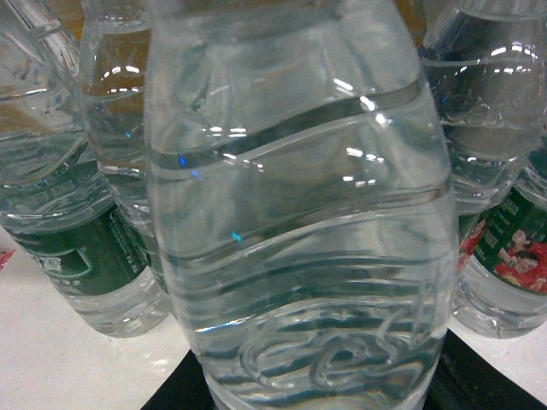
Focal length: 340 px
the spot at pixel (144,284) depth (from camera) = 8.3 inches
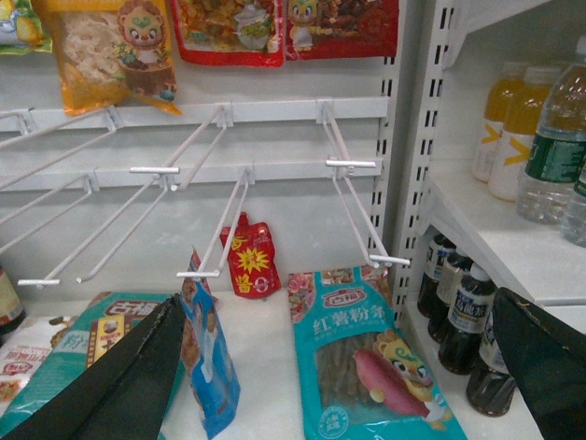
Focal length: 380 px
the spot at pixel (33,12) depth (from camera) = 18.0 inches
